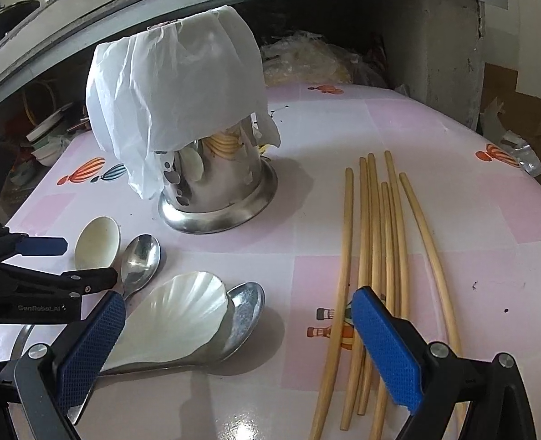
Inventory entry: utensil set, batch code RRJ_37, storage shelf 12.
1. dist the pale wooden chopsticks at (375, 260) to the white shell-shaped scoop at (175, 319)?
Straight line: 142 mm.
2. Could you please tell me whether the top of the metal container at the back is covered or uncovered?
Covered with white material
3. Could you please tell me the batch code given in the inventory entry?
The batch code is RRJ_37.
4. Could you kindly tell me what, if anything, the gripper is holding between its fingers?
Nothing
5. is point (41, 88) further away than 1700 mm from cam
No.
6. How far away from the viewer does the pale wooden chopsticks at (375, 260) sit?
The camera is 185 mm from the pale wooden chopsticks at (375, 260).
7. How much distance separates the camera from the white shell-shaped scoop at (175, 319)?
Looks like 171 mm.
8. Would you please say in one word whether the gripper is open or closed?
Open
